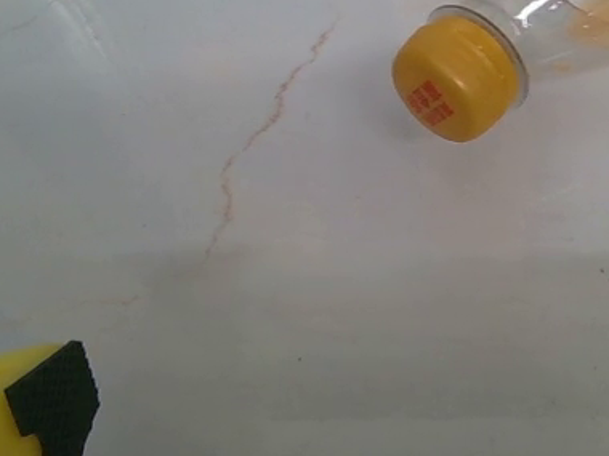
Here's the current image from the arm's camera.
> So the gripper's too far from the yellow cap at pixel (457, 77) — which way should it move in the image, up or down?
Up
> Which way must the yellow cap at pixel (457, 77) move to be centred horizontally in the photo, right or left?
Left
